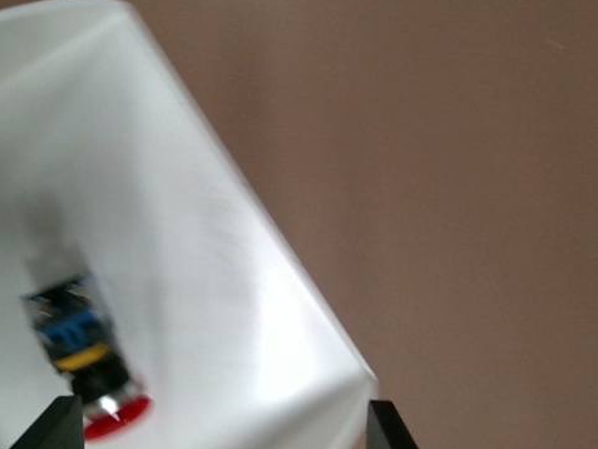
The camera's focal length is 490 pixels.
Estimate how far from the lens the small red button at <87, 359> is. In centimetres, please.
27.7cm.
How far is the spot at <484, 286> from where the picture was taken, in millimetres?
439mm.
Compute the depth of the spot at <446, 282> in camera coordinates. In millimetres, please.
431mm.
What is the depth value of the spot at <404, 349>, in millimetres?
426mm.
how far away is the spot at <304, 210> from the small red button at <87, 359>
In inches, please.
8.0in.
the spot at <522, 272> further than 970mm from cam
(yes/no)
No.
